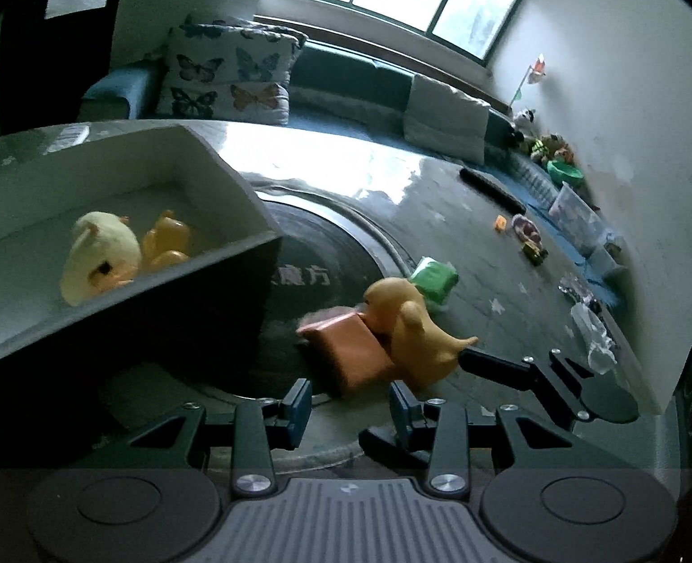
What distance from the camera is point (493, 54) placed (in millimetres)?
2271

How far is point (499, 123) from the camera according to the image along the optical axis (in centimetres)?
195.2

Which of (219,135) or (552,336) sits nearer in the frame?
(552,336)

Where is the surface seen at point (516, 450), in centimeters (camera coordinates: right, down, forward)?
(4.1, 3.9, 6.5)

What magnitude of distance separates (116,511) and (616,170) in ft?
7.758

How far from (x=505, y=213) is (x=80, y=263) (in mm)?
659

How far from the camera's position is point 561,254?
0.587 metres

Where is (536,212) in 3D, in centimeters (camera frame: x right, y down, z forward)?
(107.9, -41.3, 167.5)

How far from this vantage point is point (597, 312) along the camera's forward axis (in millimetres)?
440

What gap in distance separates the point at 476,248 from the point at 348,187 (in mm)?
196

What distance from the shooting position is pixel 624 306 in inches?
56.63

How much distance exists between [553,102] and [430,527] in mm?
2701

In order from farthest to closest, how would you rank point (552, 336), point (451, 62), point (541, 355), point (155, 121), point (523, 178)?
point (451, 62), point (523, 178), point (155, 121), point (552, 336), point (541, 355)

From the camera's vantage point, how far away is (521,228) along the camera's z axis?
553 millimetres

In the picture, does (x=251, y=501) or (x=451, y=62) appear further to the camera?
(x=451, y=62)

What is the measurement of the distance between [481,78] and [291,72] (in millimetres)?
1833

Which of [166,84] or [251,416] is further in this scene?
[166,84]

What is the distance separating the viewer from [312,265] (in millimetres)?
312

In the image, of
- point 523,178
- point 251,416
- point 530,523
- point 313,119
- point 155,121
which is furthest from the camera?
point 523,178

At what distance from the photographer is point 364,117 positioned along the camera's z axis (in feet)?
5.793

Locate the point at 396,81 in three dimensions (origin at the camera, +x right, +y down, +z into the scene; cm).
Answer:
(27.9, -115.8, 167.2)

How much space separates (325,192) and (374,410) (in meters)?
0.276

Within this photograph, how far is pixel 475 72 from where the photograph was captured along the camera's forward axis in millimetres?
2337
